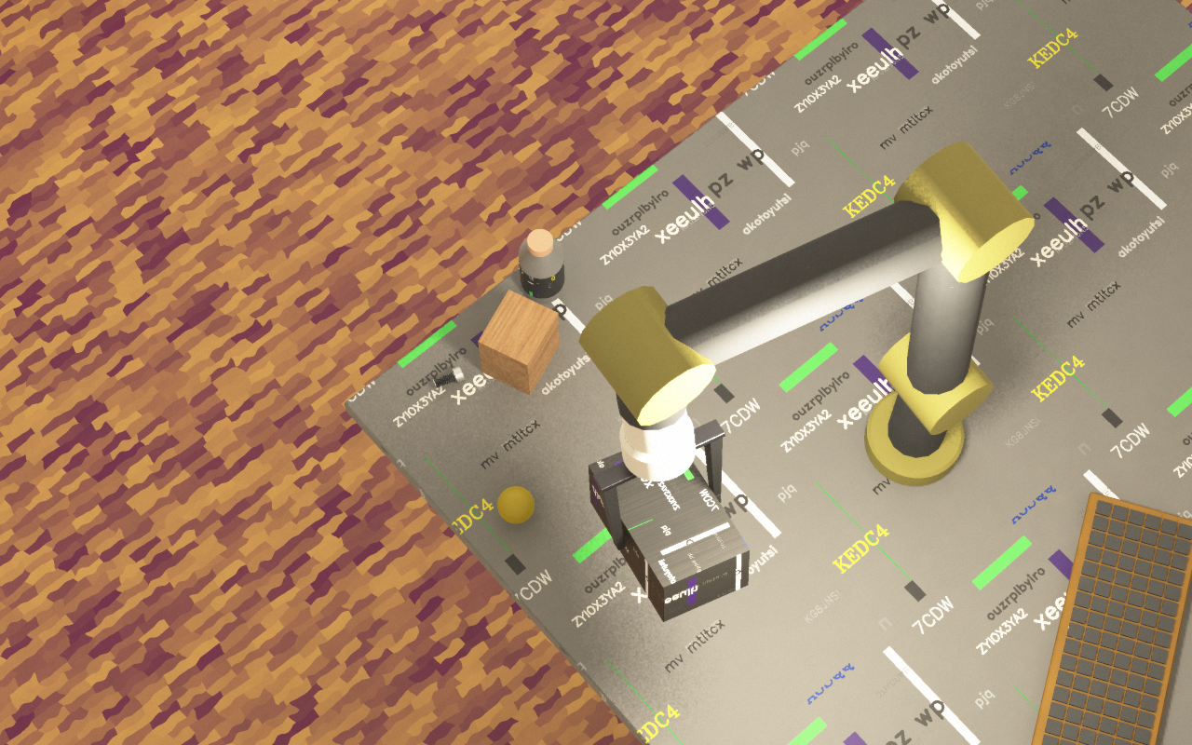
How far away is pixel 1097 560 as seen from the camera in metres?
2.419

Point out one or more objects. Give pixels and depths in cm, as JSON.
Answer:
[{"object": "ball", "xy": [516, 505], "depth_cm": 242.2}, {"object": "bottle", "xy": [541, 267], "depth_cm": 248.6}]

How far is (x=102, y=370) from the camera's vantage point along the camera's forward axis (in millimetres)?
3560

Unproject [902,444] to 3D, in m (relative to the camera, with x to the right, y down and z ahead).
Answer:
(0.349, 0.082, 2.430)

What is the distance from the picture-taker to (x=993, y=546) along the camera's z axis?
8.017ft

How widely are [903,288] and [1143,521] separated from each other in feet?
1.295

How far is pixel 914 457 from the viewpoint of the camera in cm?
244.9

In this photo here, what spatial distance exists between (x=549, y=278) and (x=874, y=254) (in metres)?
0.700

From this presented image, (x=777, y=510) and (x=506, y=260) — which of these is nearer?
(x=777, y=510)

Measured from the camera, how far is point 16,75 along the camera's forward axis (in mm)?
3784

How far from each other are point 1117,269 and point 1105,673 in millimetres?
510

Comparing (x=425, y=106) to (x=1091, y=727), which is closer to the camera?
(x=1091, y=727)

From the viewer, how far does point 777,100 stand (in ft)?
8.779

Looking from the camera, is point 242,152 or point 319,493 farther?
point 242,152

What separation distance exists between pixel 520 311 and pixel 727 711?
0.512 meters

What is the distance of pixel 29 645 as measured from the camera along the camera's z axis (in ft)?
11.069

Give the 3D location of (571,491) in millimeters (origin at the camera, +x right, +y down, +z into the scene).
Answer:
(-29, 137, 2472)

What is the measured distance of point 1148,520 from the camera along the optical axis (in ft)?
7.996
